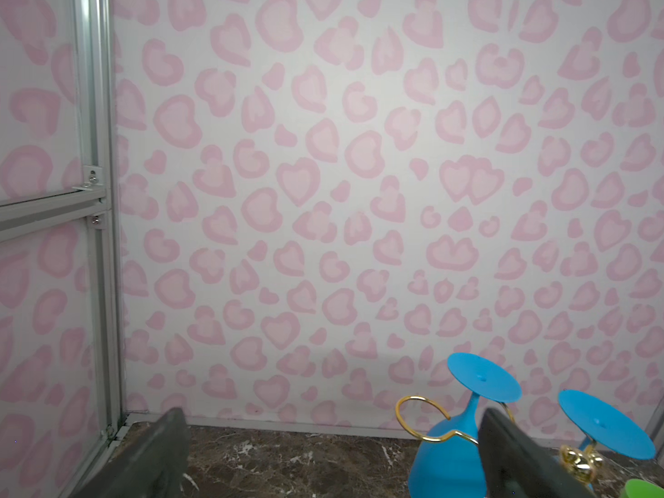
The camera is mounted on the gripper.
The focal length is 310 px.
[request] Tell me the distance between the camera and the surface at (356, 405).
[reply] approximately 25 inches
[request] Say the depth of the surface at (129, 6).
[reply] approximately 17 inches
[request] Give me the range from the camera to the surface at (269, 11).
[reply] approximately 18 inches
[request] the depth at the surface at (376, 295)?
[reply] approximately 23 inches
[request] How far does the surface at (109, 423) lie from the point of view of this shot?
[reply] approximately 22 inches
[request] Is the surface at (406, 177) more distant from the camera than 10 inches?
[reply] yes
